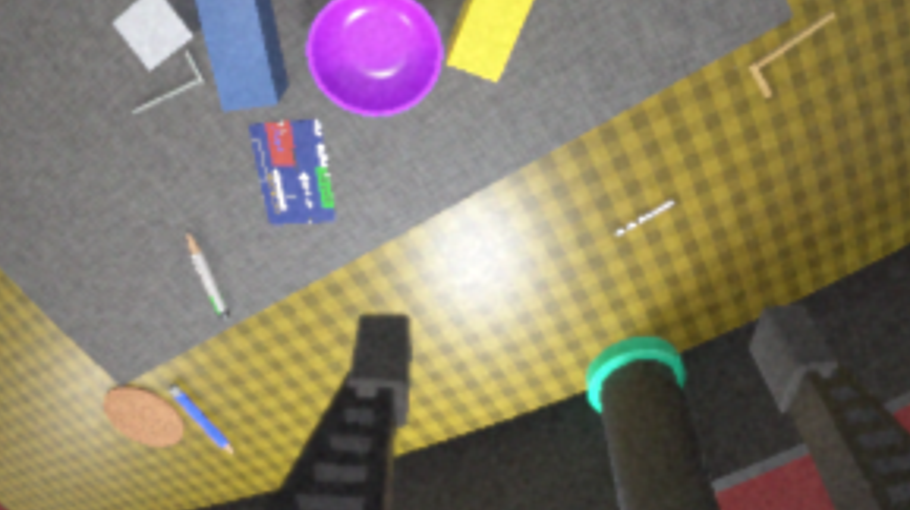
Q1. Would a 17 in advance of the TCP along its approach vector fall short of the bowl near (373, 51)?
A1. no

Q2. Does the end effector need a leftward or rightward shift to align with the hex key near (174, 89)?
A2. Horizontally, the hex key near (174, 89) is offset from the gripper to the left.

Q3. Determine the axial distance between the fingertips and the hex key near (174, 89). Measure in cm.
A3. The approach-axis offset between the TCP and the hex key near (174, 89) is 33.7 cm.

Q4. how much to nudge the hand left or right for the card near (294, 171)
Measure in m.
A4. To line the gripper up with the card near (294, 171), it needs to move 0.142 m left.

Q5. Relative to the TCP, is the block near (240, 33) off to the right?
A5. no

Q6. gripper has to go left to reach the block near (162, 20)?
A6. yes

